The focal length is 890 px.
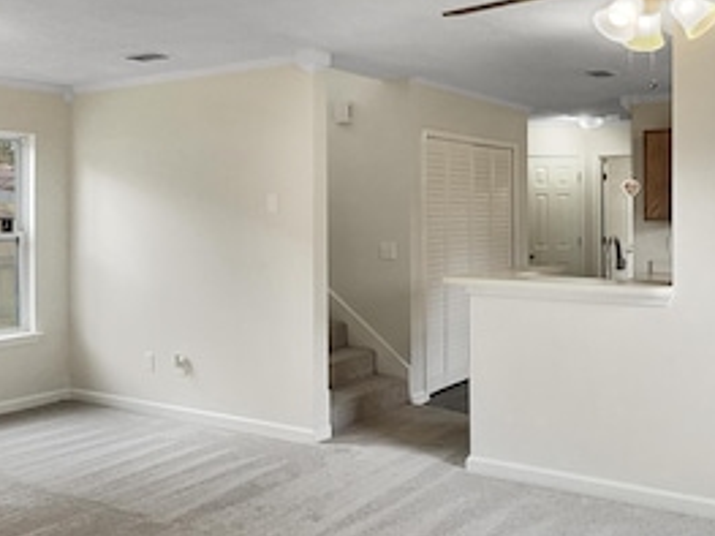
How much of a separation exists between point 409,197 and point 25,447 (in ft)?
10.0

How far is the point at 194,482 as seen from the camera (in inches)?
183

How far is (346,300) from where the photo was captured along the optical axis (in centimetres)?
691

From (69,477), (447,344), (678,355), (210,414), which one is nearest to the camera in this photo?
(678,355)

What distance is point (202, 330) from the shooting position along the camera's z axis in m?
6.01

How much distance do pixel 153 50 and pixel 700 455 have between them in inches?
144

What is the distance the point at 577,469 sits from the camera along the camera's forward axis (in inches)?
170

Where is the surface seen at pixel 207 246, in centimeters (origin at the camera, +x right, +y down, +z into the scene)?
(-97, -12, 597)

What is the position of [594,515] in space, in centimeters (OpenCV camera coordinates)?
(110, 115, 395)

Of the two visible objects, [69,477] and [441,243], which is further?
[441,243]

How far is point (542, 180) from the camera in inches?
369

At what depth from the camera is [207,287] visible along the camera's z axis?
5.97m

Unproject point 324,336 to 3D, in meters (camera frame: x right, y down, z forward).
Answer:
(-0.19, 0.43, 5.48)

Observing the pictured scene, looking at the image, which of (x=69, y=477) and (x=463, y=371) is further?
(x=463, y=371)

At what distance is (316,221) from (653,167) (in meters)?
2.41

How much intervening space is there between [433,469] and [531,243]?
4.99 m

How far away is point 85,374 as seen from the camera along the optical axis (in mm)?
6726

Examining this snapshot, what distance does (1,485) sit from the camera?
15.1ft

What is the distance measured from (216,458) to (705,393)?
2746mm

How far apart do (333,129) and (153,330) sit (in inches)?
79.9

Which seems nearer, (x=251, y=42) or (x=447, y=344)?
(x=251, y=42)

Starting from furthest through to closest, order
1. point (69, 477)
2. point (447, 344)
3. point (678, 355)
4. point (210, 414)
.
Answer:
point (447, 344) → point (210, 414) → point (69, 477) → point (678, 355)

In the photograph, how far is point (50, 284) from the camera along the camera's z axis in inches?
262
